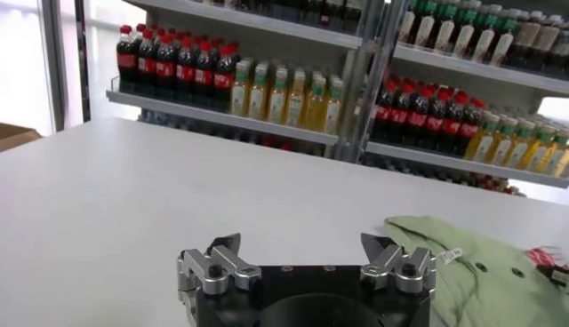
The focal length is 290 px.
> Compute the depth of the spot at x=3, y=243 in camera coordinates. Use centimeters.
It's about 28.7 cm away.
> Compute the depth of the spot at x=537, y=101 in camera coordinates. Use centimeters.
Looks like 142.4 cm.
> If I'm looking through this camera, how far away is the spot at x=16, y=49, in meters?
Around 1.754 m.
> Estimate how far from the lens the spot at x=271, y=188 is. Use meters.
Somewhere near 0.493 m.
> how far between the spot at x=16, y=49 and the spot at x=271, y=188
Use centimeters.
My estimate is 216.5 cm.
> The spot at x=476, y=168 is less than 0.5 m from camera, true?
no
